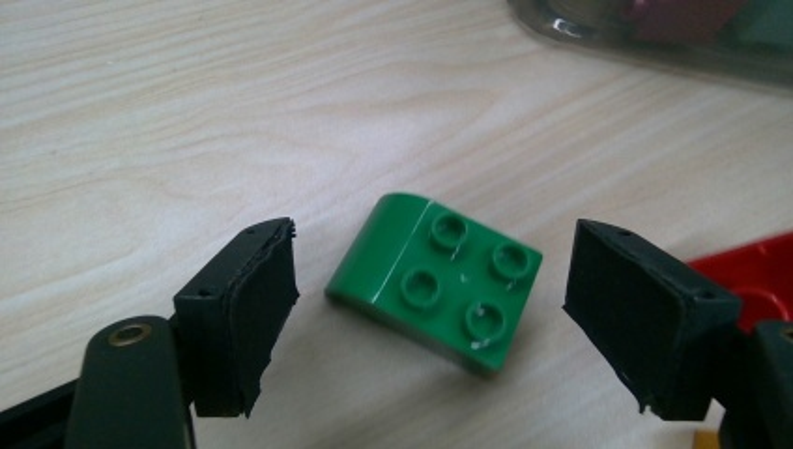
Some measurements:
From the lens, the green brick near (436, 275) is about 10.2 cm away.
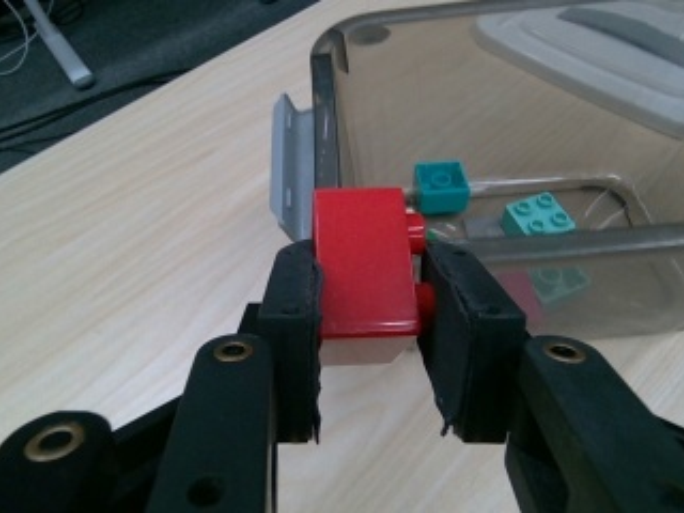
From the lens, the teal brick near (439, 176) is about 31.9 cm away.
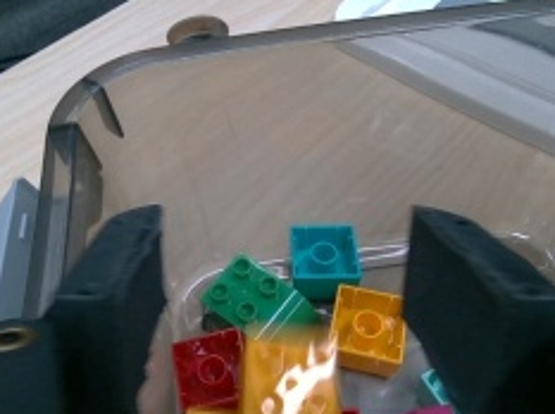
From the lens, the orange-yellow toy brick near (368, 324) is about 23.1 cm away.
